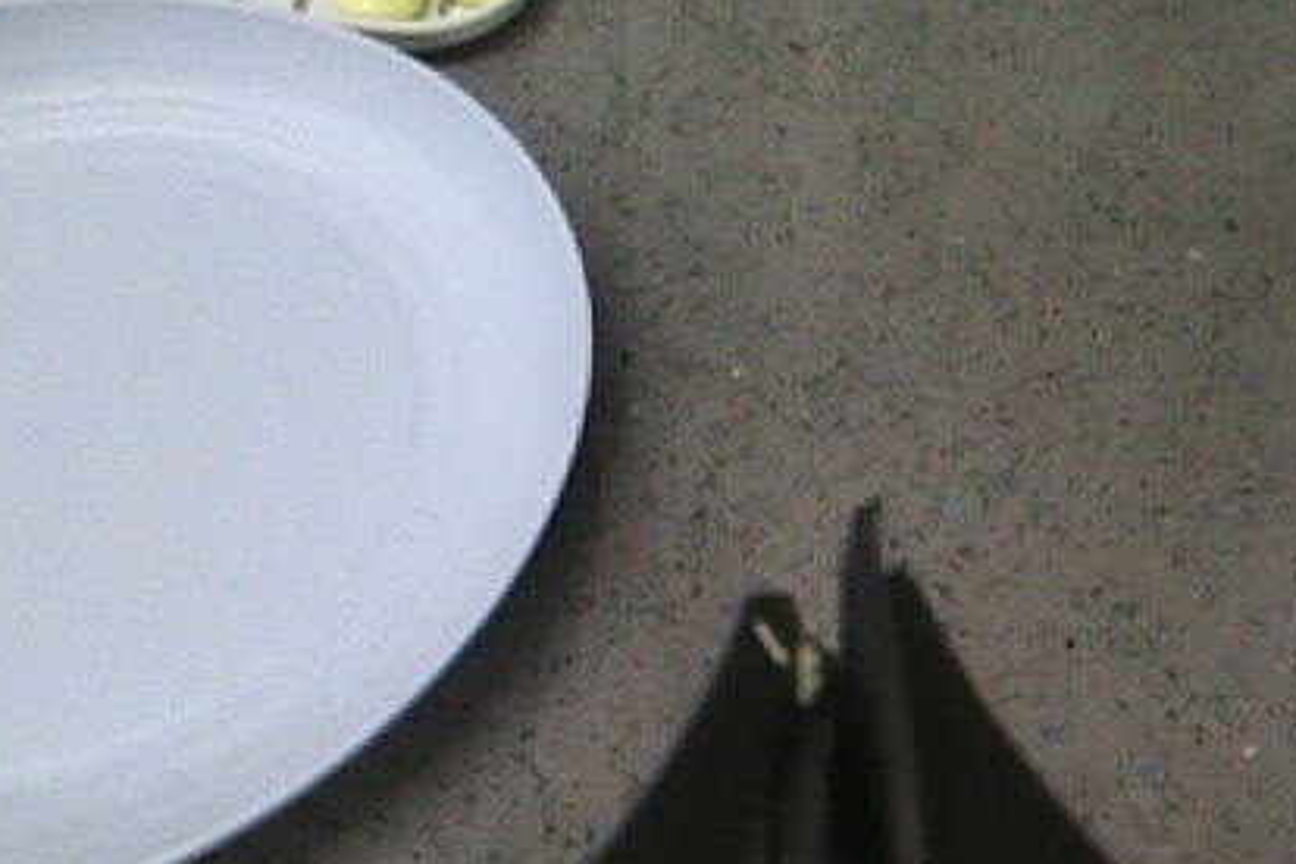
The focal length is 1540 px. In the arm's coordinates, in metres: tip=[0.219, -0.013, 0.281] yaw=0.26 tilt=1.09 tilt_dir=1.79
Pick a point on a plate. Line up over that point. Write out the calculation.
Plate: at (205, 308)
Spot straight below the gripper: below the image
Offset right in the image ≈ -0.132 m
Offset up in the image ≈ 0.178 m
Image right, in the arm's axes = (cos(yaw), sin(yaw)) = (cos(0.26), sin(0.26)) = (0.966, 0.257)
Image up, in the arm's axes = (-sin(yaw), cos(yaw)) = (-0.257, 0.966)
Move = offset right · image right + offset up · image up = -0.132 · (0.966, 0.257) + 0.178 · (-0.257, 0.966) = (-0.173, 0.138) m
Target = tip + move = (0.219, -0.013) + (-0.173, 0.138) = (0.046, 0.125) m
Distance to move = √((-0.173)² + 0.138²) = 0.221 m
Lined up already (within 0.02 m)? 0.221 ≥ 0.02, so no
